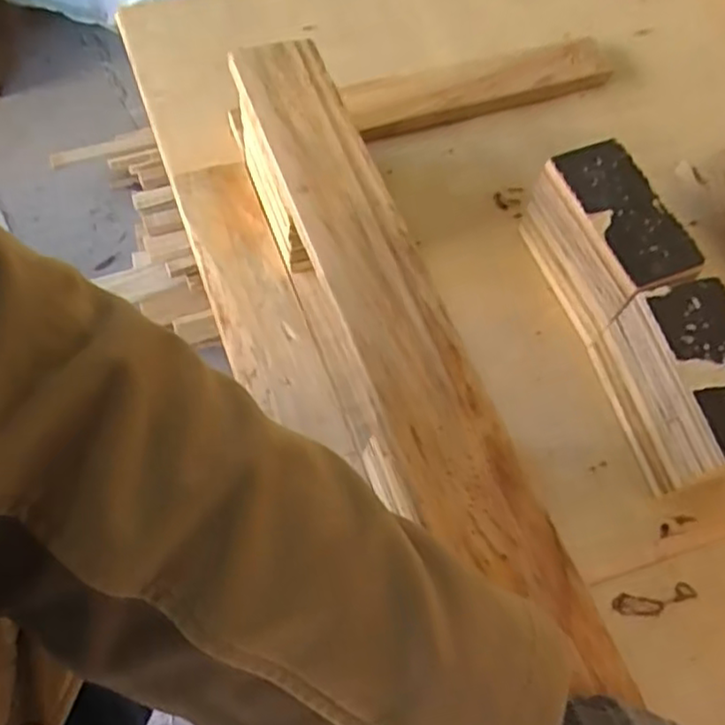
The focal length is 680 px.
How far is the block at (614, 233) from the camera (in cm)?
51.1
